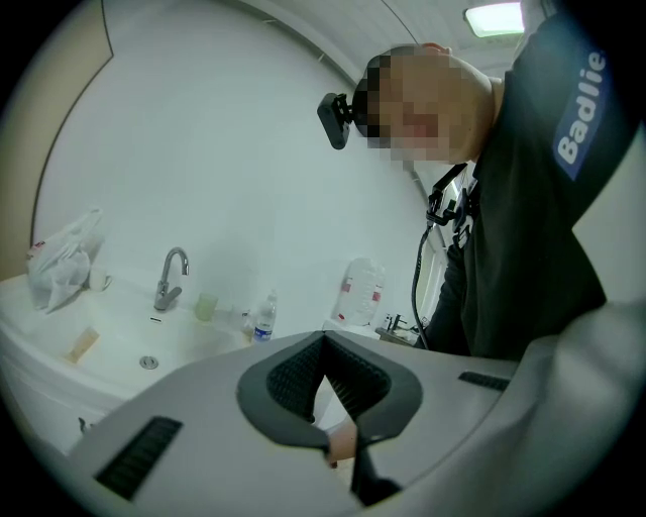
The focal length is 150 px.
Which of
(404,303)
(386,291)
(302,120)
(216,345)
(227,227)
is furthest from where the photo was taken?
(404,303)

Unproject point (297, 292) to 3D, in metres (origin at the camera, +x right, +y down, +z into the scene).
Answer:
(-0.145, 0.191, 0.853)

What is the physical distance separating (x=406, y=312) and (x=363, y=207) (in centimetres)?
170.2

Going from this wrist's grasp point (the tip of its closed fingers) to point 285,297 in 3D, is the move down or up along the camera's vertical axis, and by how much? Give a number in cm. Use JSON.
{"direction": "down", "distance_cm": 15.7}

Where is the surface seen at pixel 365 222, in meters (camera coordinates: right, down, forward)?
(0.347, -0.292, 1.180)

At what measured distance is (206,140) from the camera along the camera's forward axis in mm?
471

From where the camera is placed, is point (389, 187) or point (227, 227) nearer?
point (227, 227)

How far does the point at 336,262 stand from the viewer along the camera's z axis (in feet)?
3.339

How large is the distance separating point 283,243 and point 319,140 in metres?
0.708

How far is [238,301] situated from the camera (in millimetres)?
653

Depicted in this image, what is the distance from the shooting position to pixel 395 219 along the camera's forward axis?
148.7 cm

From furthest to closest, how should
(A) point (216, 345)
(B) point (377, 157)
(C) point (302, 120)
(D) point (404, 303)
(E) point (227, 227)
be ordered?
(D) point (404, 303)
(B) point (377, 157)
(C) point (302, 120)
(E) point (227, 227)
(A) point (216, 345)

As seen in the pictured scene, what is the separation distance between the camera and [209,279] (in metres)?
0.569

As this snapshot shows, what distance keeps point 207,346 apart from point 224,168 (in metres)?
0.747

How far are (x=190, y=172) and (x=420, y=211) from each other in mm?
2529

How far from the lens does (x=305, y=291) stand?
2.903 feet

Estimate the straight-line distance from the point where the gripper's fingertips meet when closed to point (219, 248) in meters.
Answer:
0.664

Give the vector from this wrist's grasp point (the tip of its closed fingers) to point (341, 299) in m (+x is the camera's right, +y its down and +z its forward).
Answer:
(0.125, 0.228, 0.925)

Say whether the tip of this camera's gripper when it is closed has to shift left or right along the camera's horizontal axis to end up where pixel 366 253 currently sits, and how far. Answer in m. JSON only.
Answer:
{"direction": "right", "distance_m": 0.355}

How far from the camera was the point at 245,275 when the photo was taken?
668 mm

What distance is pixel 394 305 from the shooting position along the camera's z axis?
167.8 cm

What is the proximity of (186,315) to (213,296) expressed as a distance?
0.462 feet

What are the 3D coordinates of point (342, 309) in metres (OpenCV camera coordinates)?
(0.138, 0.348, 1.015)

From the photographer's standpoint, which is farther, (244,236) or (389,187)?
(389,187)

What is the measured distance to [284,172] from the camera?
727mm

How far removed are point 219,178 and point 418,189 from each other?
7.851ft
